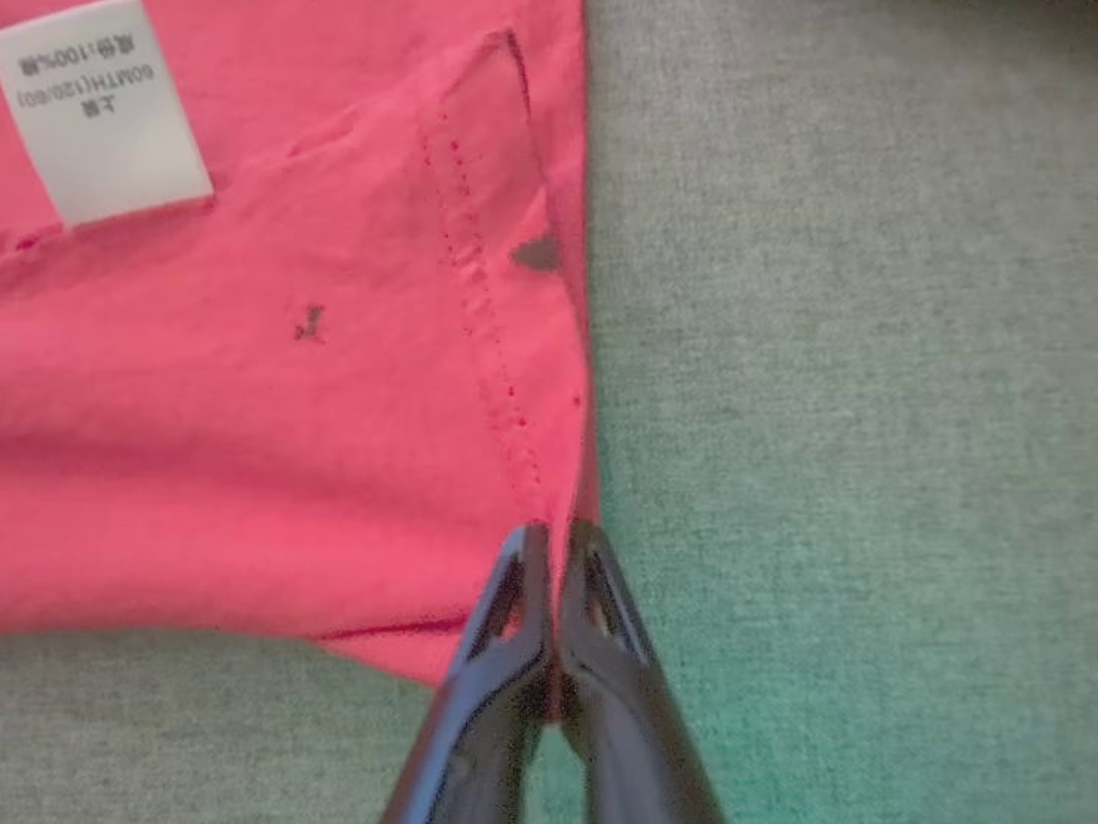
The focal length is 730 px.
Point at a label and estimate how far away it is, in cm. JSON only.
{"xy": [77, 60], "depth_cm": 12.2}
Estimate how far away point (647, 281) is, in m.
0.14
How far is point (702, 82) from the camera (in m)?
0.14
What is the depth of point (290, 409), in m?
0.12
